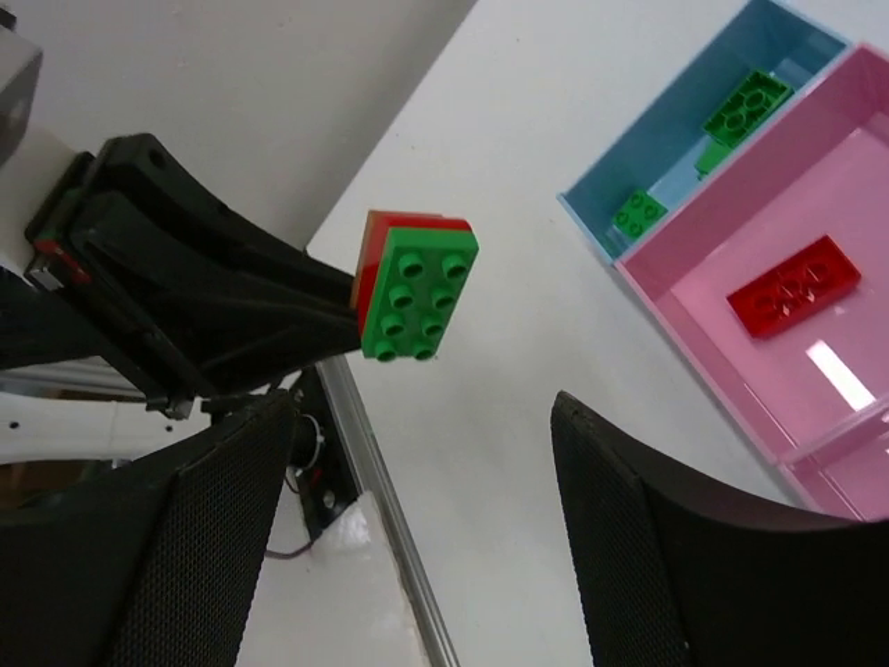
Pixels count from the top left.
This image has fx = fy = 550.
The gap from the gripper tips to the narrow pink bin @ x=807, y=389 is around 284 millimeters.
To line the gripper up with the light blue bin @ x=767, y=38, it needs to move 212 millimeters right.
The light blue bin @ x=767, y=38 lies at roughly 346 millimeters from the camera.
